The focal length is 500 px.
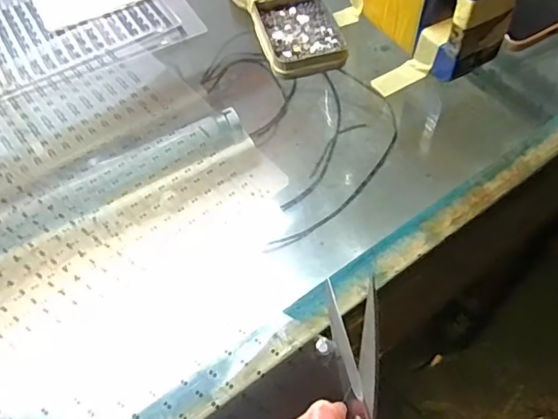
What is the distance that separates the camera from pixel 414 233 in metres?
0.31

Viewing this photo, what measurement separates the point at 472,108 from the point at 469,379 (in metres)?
0.66

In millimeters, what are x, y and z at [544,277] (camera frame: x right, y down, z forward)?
(573, 146, 1068)

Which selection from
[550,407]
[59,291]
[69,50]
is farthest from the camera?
[550,407]

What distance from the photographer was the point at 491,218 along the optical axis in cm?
107.9

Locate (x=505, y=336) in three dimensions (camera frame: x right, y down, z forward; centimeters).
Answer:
(47.3, 26.3, 104.4)

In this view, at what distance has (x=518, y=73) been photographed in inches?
23.63

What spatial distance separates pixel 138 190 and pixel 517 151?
0.26 m

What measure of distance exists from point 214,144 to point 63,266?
0.12 metres

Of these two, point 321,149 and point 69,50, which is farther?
point 321,149

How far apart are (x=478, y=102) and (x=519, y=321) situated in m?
0.66

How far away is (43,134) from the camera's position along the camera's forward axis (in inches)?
14.41

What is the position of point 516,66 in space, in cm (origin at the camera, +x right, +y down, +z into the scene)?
(29.5, -17.8, 60.4)

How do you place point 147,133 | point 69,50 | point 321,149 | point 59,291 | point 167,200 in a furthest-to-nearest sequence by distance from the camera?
point 321,149 → point 69,50 → point 147,133 → point 167,200 → point 59,291

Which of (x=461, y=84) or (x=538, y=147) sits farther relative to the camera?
(x=461, y=84)

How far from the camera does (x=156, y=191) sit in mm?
331

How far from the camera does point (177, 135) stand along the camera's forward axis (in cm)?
35.8

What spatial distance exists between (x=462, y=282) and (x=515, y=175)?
2.593 ft

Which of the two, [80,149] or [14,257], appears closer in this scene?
[14,257]

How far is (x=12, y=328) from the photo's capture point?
0.28 metres

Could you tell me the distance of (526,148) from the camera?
0.34 m

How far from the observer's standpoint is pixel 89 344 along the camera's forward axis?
0.28 meters

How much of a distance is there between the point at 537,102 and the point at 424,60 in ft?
0.93
